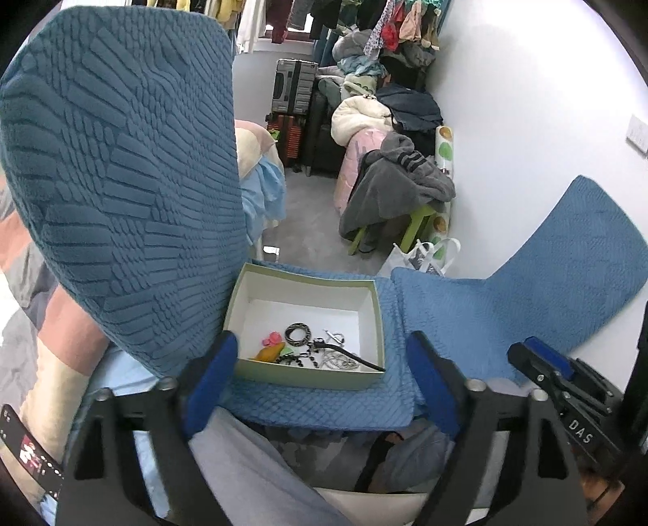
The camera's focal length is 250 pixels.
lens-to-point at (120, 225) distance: 14.0 cm
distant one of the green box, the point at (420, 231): The point at (420, 231)
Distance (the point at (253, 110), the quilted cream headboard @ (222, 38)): Not visible
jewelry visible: Yes
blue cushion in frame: Yes
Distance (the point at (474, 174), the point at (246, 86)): 200.8 cm
